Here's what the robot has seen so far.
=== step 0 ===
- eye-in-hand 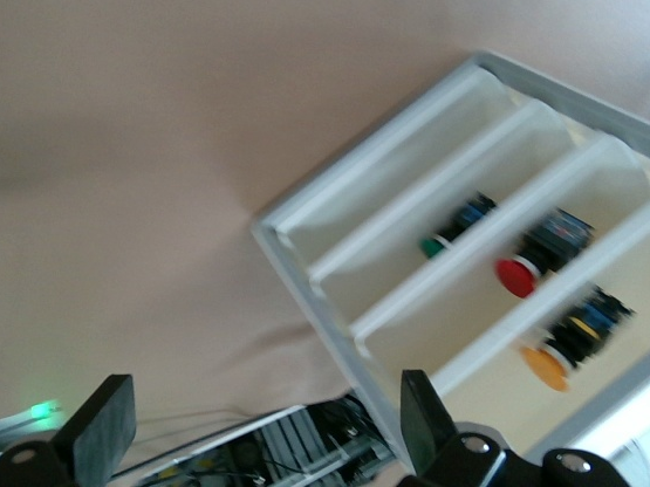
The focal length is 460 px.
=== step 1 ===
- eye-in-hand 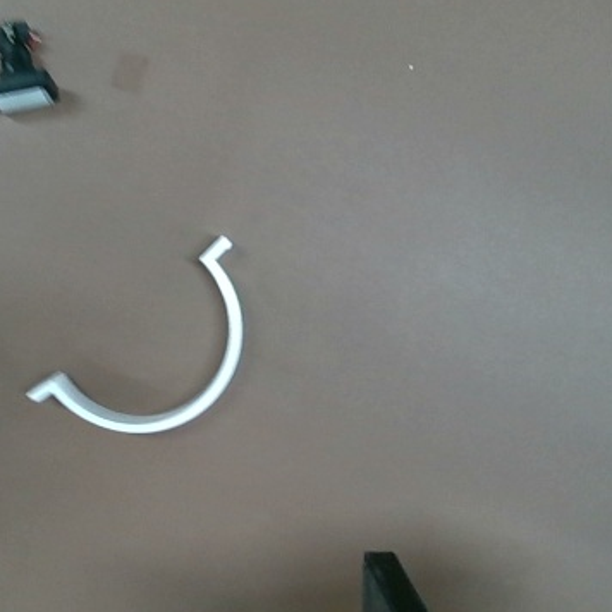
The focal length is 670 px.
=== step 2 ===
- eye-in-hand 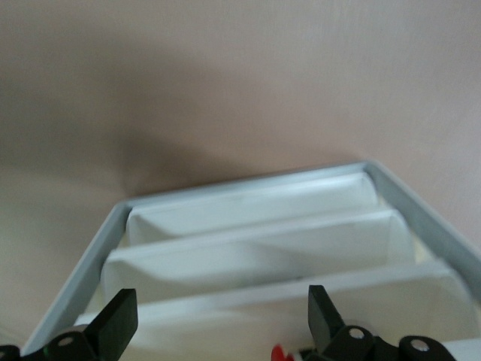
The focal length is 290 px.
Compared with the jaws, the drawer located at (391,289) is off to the right.
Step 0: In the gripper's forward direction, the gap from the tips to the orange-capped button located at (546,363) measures 17.3 cm.
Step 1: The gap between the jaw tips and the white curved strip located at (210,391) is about 35.5 cm.
